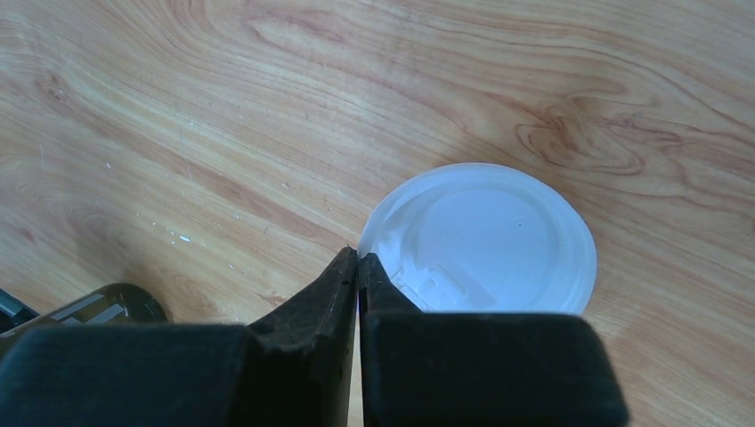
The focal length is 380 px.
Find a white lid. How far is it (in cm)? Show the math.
Location: (478, 237)
Edges: (362, 236), (592, 239)
Span in pixels = sqrt((592 - 362)**2 + (239 - 236)**2) = 230 px
Physical span ~ 9.2 cm
Depth = focal length * physical span / span in pixels = 380 * 9.2 / 230 = 15.2 cm
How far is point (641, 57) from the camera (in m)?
0.124
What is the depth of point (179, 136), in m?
0.217
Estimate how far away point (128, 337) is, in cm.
3.4
